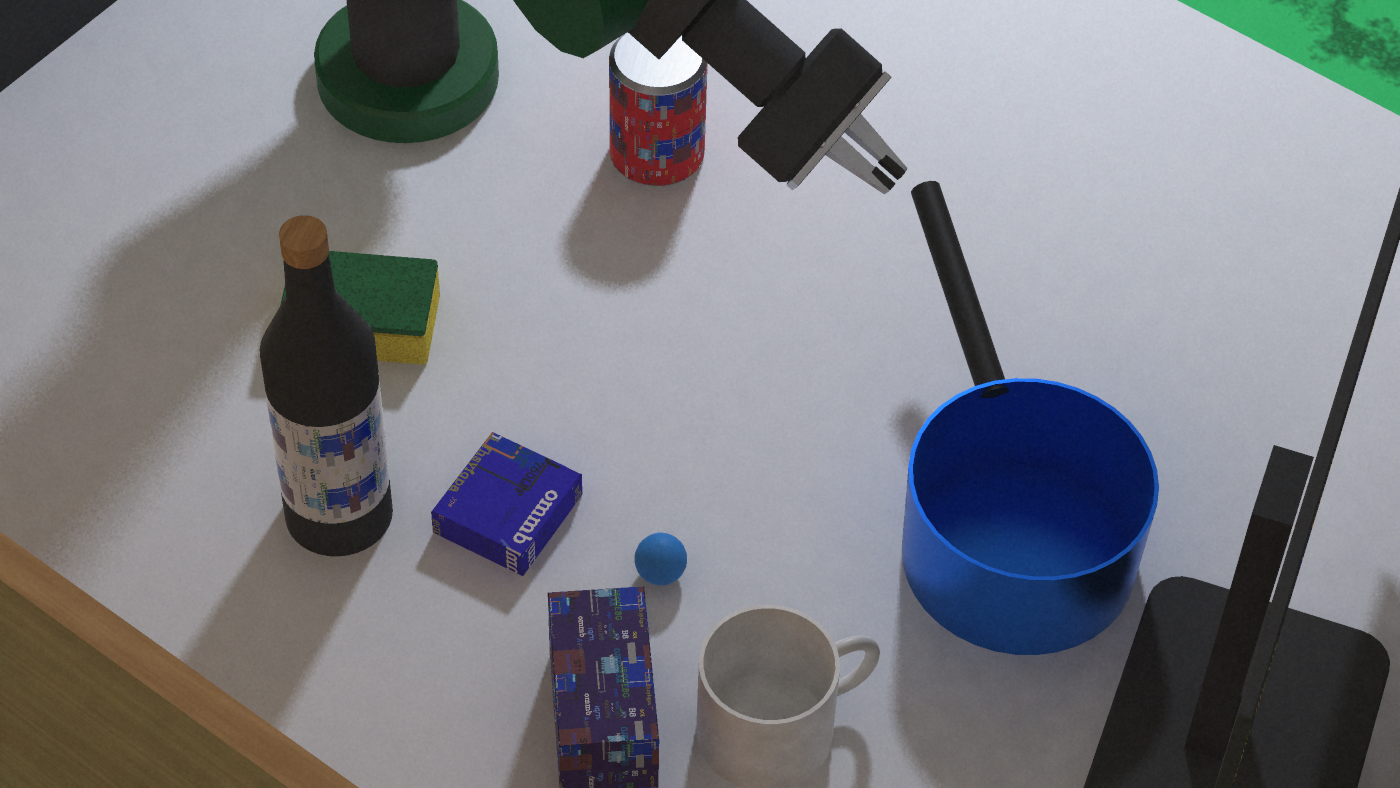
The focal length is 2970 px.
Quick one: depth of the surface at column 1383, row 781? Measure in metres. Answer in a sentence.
The estimated depth of the surface at column 1383, row 781 from the camera is 1.98 meters.
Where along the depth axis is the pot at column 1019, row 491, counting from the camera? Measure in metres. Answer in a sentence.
The camera sees the pot at column 1019, row 491 at a depth of 2.12 meters.
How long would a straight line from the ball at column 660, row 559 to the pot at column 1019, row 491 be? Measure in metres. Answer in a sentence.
A string stretched from the ball at column 660, row 559 to the pot at column 1019, row 491 would measure 0.27 meters.
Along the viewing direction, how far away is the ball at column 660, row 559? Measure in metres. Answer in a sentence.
The ball at column 660, row 559 has a depth from the camera of 2.04 meters.
